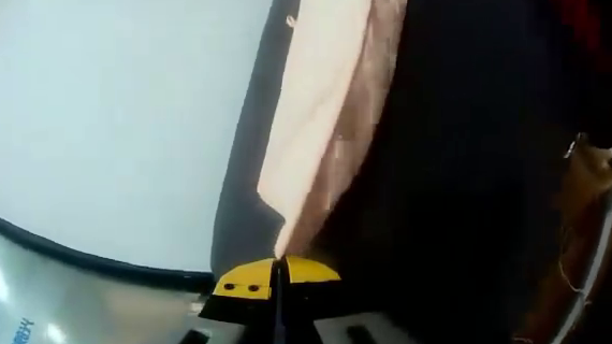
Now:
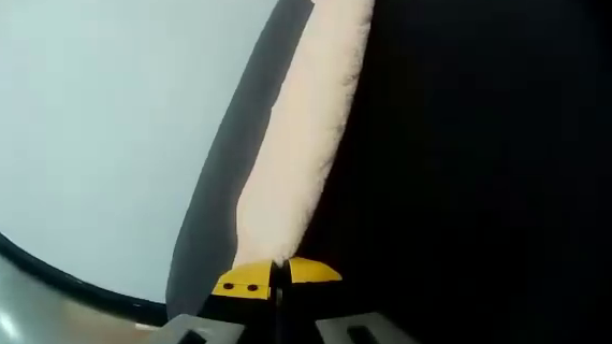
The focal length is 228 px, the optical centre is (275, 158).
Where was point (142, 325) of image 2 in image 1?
[193, 294]
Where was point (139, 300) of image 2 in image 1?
[188, 272]
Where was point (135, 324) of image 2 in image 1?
[187, 294]
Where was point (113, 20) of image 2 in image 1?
[127, 32]
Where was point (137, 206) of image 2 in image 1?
[179, 190]
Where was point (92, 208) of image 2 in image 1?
[139, 198]
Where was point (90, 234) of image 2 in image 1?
[139, 222]
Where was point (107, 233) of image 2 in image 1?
[154, 218]
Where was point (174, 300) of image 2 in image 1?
[220, 265]
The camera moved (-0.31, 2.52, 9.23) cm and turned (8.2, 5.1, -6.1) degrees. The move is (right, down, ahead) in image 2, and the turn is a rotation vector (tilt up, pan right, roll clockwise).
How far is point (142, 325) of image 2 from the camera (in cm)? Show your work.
Match in image 1: (193, 294)
Lens distortion: too large to triangulate
Depth by eye ≈ 42.8 cm
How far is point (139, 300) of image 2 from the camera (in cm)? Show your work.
Match in image 1: (188, 272)
Lens distortion: too large to triangulate
Depth by eye ≈ 47.7 cm
